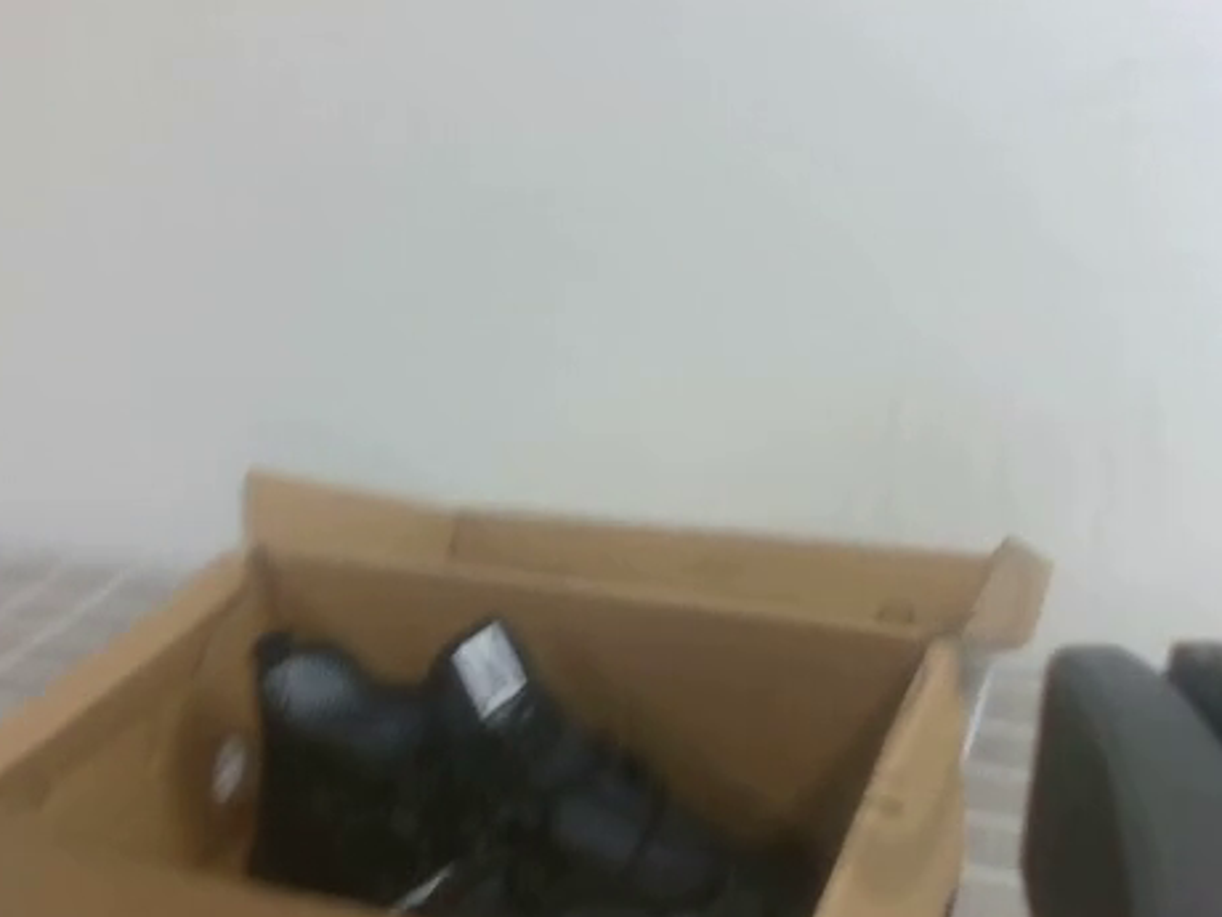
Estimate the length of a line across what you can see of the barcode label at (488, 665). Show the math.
Real size ≈ 2.9 cm
Edge pixels: (473, 635), (507, 702)
Apparent size = √((507 − 473)² + (702 − 635)²) = 75 px
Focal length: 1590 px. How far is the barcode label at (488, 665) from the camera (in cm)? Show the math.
Depth = focal length × real size ÷ apparent size = 1590 × 2.9 ÷ 75 = 61.5 cm
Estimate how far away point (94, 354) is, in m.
0.975
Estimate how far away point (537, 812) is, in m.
0.604
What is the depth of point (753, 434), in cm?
82.0
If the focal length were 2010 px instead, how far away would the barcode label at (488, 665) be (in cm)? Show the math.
Depth = focal length × real size ÷ apparent size = 2010 × 2.9 ÷ 75 = 77.7 cm
